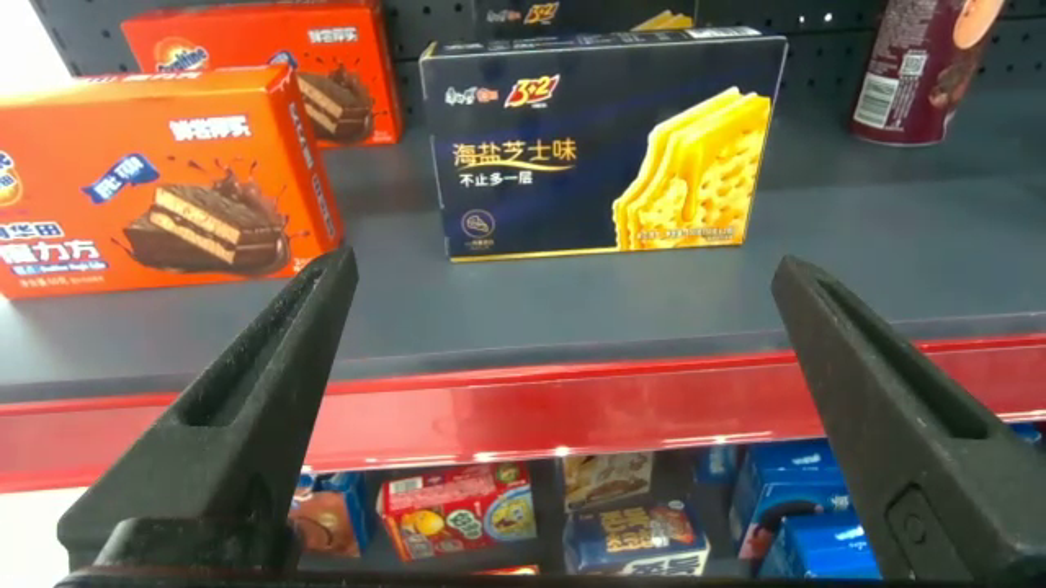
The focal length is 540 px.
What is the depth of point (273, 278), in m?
0.290
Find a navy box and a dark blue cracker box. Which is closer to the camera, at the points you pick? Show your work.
Navy box: at (597, 129), depth ≈ 24.6 cm
Dark blue cracker box: at (644, 539), depth ≈ 43.0 cm
Depths: 24.6 < 43.0
Answer: navy box
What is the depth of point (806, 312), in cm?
11.1
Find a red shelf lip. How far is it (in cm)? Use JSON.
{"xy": [540, 410], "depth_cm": 23.6}
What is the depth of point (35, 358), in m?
0.248
